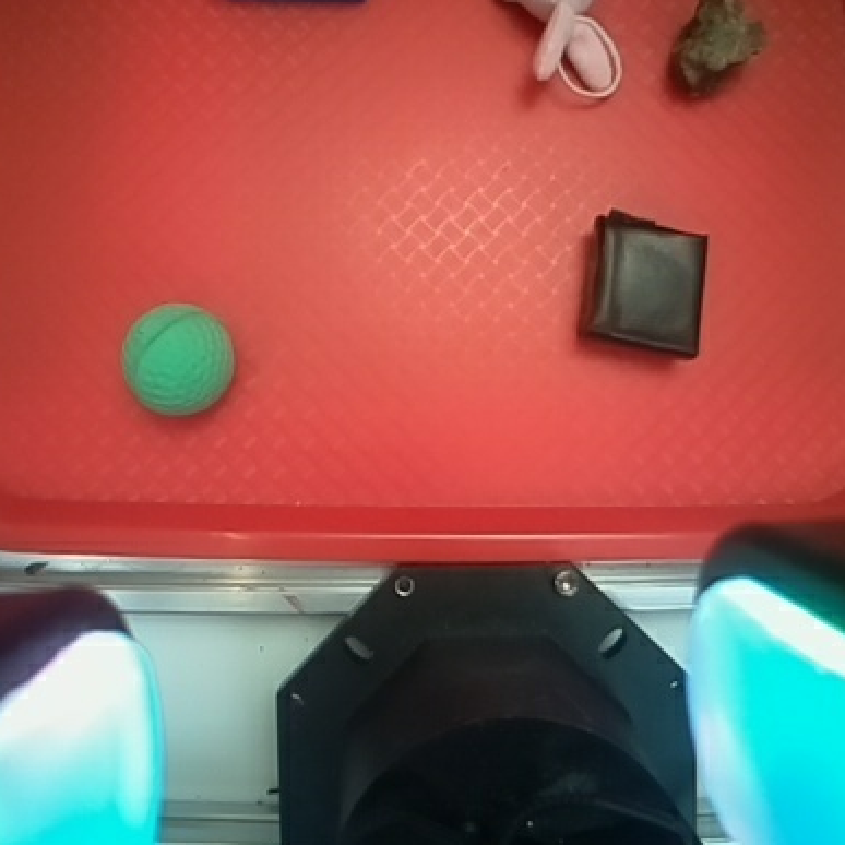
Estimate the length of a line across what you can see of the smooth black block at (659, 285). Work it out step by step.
Real size: about 4.6 cm
Opposite edges: (589, 274), (701, 292)
Size in the image = sqrt((701 - 589)^2 + (292 - 274)^2) = 113 px
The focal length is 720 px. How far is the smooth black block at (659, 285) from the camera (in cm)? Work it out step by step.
Distance from the camera = focal length * real size / size in the image = 720 * 4.6 / 113 = 29.3 cm
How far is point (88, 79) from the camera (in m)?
0.304
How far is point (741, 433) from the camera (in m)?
0.298
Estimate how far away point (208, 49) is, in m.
0.306
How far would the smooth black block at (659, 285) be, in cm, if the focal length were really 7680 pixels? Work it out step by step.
Distance from the camera = focal length * real size / size in the image = 7680 * 4.6 / 113 = 312.6 cm
